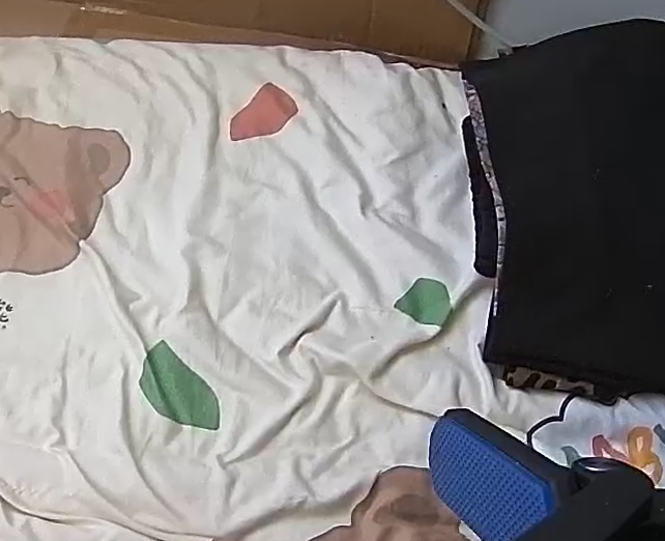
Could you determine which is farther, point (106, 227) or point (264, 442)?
point (106, 227)

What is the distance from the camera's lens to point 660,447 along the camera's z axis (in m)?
0.570

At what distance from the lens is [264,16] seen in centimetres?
79.0

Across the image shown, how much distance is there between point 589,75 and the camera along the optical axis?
63.7 centimetres

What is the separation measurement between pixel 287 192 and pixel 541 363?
263 millimetres

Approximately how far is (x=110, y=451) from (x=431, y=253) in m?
0.305

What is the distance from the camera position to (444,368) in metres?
0.588

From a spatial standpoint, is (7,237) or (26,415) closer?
(26,415)

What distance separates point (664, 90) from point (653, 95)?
18 millimetres

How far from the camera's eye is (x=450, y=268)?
63.8cm

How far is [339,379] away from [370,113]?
0.907 ft

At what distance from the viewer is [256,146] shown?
696 millimetres

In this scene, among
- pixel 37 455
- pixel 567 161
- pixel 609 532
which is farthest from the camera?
pixel 567 161

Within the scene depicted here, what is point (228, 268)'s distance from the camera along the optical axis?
62.0 centimetres

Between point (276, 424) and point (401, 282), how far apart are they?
160 millimetres

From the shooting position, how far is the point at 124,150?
680 millimetres

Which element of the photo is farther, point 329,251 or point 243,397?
point 329,251

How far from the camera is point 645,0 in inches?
28.10

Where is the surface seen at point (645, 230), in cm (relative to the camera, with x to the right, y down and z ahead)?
(25.5, -2.9, 58.6)

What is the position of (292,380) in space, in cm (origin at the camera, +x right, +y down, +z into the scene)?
(-2.9, 8.2, 57.0)

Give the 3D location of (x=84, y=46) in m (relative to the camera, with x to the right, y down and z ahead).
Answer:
(-0.255, -0.235, 0.749)

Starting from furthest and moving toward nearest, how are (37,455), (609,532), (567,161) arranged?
1. (567,161)
2. (37,455)
3. (609,532)

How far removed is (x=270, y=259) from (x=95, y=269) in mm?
143
